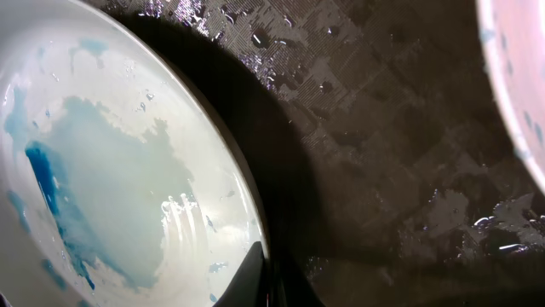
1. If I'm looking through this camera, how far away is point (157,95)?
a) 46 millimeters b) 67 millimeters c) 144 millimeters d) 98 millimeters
d)
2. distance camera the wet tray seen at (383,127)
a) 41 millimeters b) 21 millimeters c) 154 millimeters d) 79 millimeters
d)
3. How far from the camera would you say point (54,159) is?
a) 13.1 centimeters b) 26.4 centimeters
a)
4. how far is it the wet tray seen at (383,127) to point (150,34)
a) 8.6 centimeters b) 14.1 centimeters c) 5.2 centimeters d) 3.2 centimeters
a)
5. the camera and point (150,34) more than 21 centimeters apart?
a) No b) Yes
a)
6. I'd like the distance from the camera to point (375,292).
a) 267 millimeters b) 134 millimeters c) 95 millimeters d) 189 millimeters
c)
